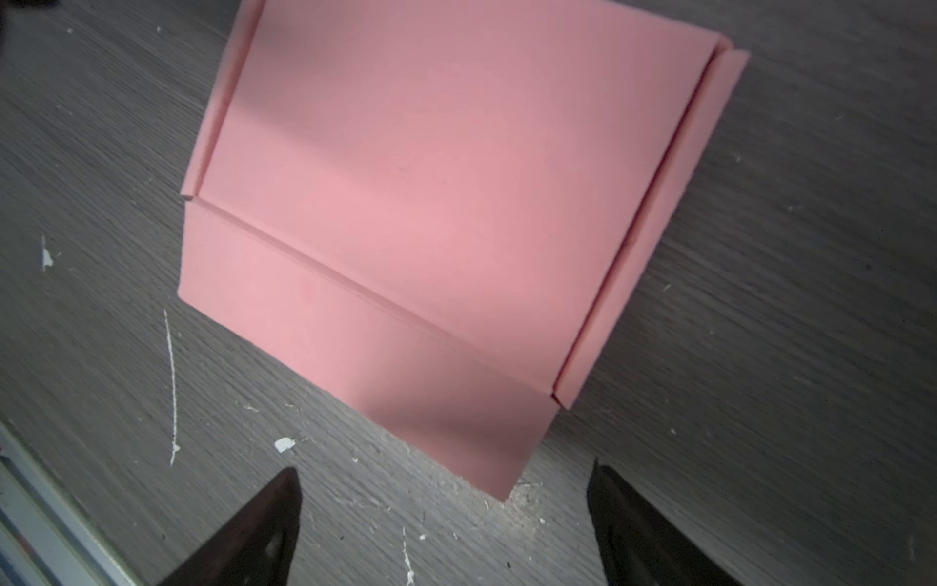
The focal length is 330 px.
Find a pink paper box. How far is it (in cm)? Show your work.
Pixel: (444, 157)
Opposite edges: (220, 69), (636, 280)
Span in pixels = √((636 − 220)² + (280 − 69)²) = 466 px
Actual span ≈ 15.4 cm
Distance from the camera = focal length × actual span / span in pixels = 330 × 15.4 / 466 = 10.9 cm
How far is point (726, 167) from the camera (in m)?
0.12
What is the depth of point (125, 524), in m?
0.19
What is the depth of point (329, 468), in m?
0.16
